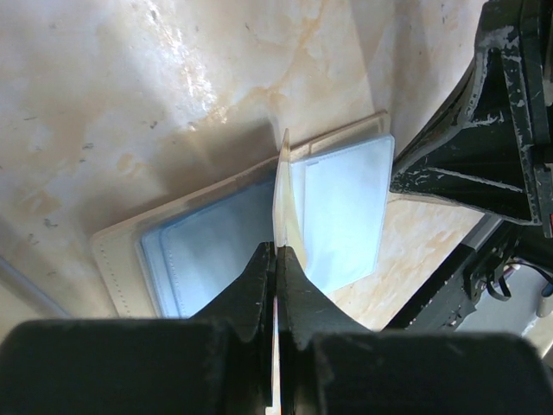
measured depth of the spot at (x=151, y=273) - 15 centimetres
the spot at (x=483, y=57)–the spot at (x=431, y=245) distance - 22 centimetres
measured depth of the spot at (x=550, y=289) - 69 centimetres
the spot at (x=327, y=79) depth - 17 centimetres
